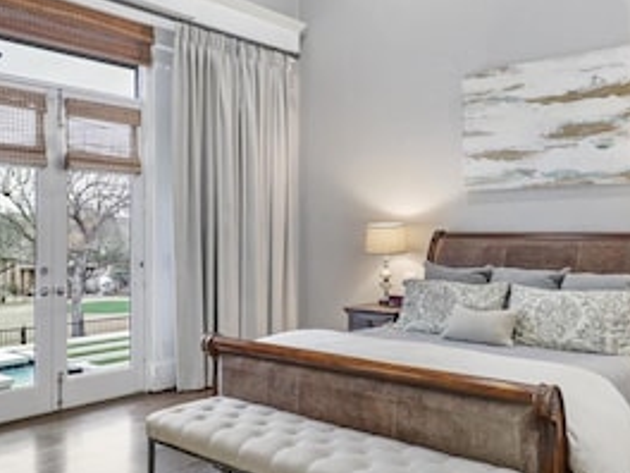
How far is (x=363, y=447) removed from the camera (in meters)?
2.61

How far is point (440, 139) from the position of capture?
17.1 ft

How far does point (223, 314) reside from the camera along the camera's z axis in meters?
5.50

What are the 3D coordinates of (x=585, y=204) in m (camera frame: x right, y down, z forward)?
(1.91, -0.23, 4.43)

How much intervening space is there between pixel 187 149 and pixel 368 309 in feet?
6.24

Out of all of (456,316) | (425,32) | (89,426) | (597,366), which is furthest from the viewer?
(425,32)

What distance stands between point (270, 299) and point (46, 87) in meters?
2.50

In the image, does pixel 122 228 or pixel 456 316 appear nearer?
pixel 456 316

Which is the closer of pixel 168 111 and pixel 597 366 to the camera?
pixel 597 366

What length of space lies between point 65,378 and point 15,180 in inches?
56.7

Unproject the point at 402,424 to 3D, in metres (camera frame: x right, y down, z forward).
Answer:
(0.38, 0.78, 2.74)

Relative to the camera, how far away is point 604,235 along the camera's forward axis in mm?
4245

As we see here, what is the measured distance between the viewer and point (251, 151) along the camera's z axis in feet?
18.9

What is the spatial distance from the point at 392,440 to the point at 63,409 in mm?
3051

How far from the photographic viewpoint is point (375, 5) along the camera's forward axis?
5651mm

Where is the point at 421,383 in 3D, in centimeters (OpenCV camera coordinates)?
(44, 59, 262)

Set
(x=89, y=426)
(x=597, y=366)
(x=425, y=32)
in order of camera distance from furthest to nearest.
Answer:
(x=425, y=32) > (x=89, y=426) > (x=597, y=366)

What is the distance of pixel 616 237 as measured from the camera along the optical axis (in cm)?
417

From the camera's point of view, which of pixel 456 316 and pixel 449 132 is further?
pixel 449 132

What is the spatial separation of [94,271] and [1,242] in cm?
70

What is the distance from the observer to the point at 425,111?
17.4 ft

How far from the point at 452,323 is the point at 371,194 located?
214 centimetres

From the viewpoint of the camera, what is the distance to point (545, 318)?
11.9 ft
